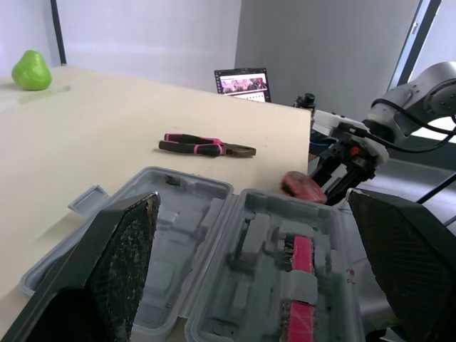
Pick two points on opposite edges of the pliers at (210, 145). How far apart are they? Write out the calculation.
Physical span ~ 14.7 cm
Edge pixels: (160, 141), (255, 150)
Span in the image = sqrt((255 - 160)**2 + (150 - 141)**2) = 95 px
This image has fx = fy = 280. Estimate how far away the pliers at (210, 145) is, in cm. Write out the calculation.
Depth = focal length * physical span / span in the image = 280 * 14.7 / 95 = 43.3 cm
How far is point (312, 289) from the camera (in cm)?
21.4
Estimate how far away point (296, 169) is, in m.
0.415
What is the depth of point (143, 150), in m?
0.416
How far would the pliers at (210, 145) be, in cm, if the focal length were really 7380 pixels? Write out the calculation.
Depth = focal length * physical span / span in the image = 7380 * 14.7 / 95 = 1142.0 cm
